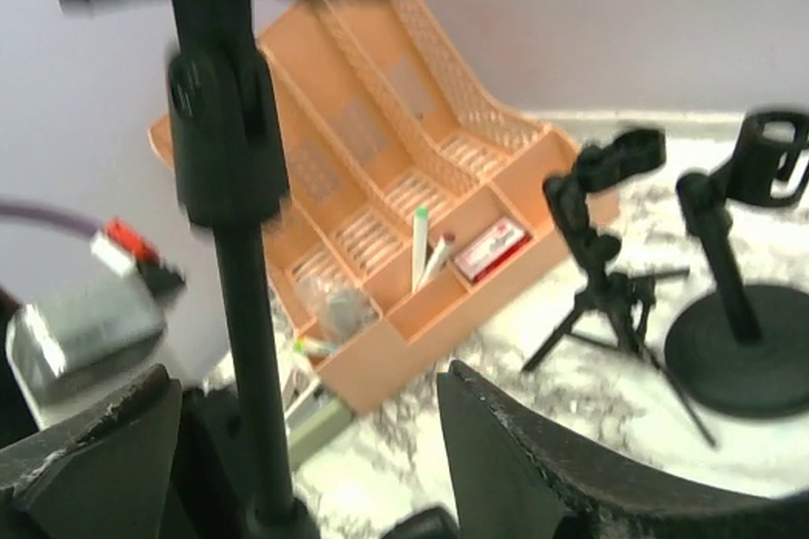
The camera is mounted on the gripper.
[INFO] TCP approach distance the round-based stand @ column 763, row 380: 13.4 centimetres.
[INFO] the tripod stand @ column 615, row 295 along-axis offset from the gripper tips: 19.0 centimetres.
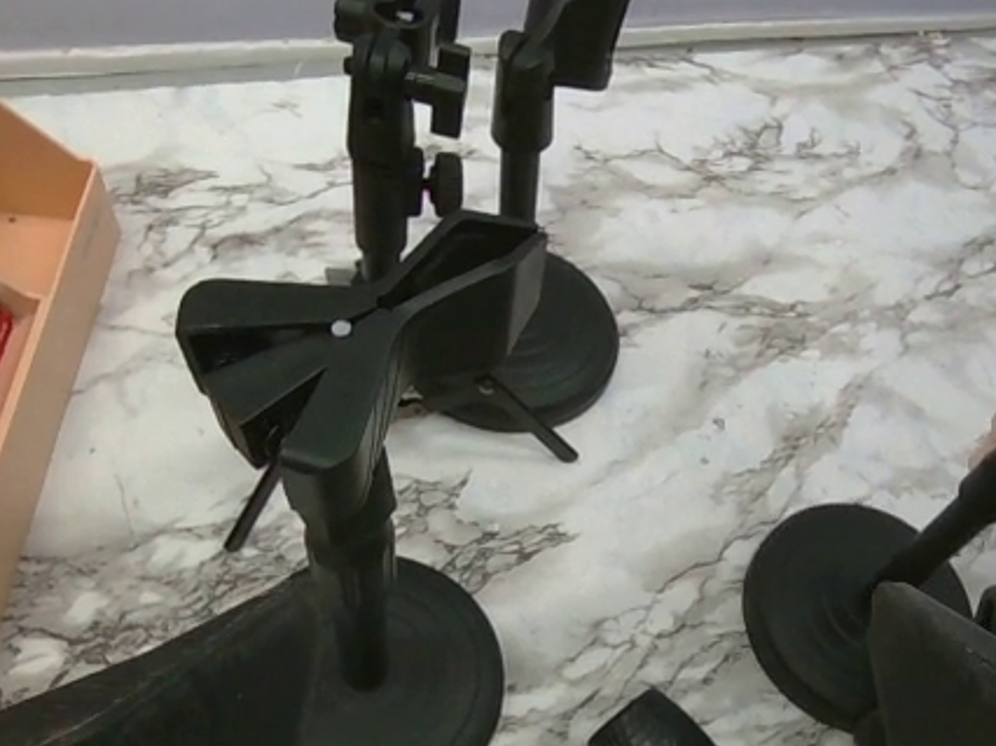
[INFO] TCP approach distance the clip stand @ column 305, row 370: 5.1 centimetres.
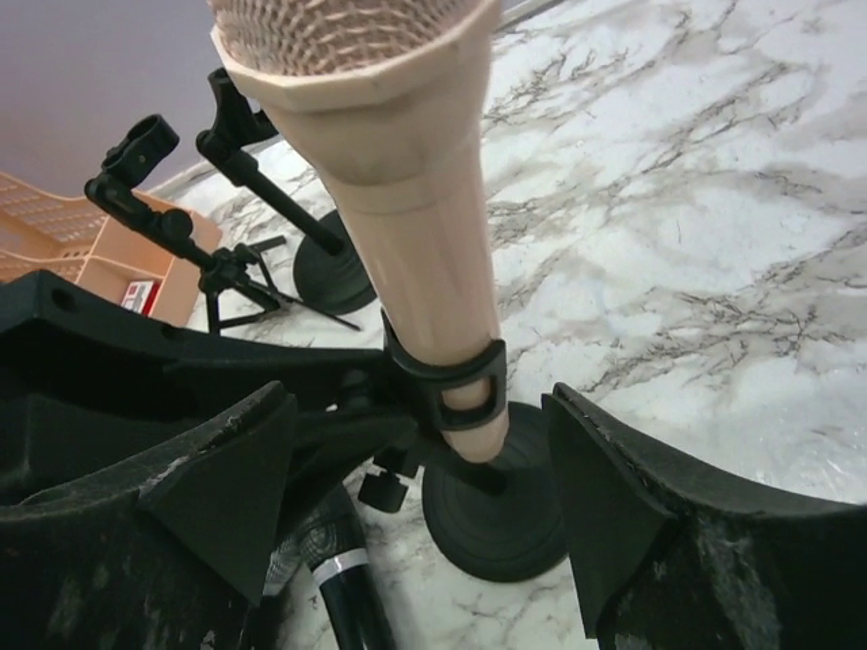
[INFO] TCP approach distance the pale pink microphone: 0.6 centimetres.
